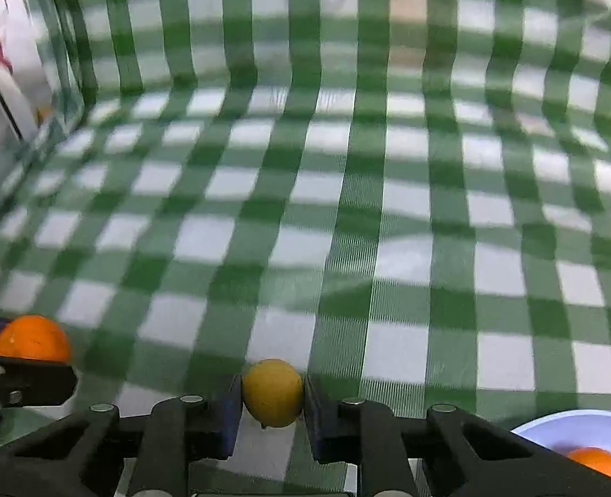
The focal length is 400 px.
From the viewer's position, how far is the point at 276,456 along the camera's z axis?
176 millimetres

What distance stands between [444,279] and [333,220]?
80 mm

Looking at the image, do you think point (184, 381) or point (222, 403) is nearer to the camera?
point (222, 403)

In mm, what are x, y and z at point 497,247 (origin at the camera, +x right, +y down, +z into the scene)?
(124, -3, 244)

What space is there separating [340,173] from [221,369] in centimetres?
16.2

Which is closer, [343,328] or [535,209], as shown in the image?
[343,328]

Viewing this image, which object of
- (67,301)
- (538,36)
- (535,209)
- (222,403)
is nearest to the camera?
(222,403)

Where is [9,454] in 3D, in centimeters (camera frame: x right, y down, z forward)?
(-5.6, 3.8, 5.5)

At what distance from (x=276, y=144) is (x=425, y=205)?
125mm

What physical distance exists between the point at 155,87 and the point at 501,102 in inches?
13.48

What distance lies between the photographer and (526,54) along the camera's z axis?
30.6 cm

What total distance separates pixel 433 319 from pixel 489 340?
0.113 feet

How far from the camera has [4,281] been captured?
0.235 meters

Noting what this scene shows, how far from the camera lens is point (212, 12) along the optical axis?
33.0 centimetres

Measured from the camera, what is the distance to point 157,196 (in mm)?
285

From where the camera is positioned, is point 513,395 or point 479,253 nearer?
point 513,395

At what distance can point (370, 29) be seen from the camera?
326mm

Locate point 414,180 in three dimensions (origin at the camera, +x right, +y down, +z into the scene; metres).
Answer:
(0.078, -0.050, 0.286)

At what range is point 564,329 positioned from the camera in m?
0.205

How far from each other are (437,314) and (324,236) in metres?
0.084

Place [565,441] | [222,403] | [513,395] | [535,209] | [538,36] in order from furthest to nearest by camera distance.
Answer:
[538,36] > [535,209] > [513,395] > [565,441] > [222,403]

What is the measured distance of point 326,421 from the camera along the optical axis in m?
0.096

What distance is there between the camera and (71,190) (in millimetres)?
292
